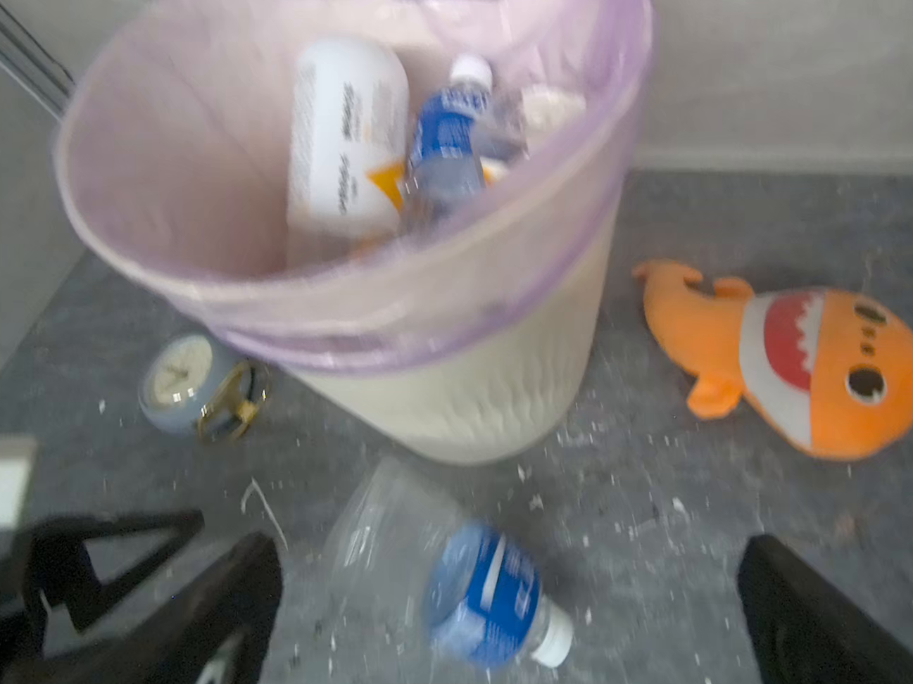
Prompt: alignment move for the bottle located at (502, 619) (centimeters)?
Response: That's 0.3cm to the left and 19.0cm down.

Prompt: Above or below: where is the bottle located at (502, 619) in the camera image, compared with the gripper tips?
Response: The bottle located at (502, 619) appears below the gripper tips in the camera image.

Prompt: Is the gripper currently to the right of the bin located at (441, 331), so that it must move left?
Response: Yes.

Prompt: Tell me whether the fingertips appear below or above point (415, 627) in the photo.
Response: In the photo, the fingertips are above point (415, 627).

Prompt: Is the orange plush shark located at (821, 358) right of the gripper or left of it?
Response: Right, that's it.

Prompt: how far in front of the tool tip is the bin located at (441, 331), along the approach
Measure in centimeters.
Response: Roughly 9.2cm ahead of the tips.

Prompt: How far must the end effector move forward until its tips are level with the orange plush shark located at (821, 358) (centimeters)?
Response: About 20.0cm along the axis.

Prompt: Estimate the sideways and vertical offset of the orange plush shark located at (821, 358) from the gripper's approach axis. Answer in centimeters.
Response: It's 21.3cm to the right and 9.8cm down in the gripper's frame.

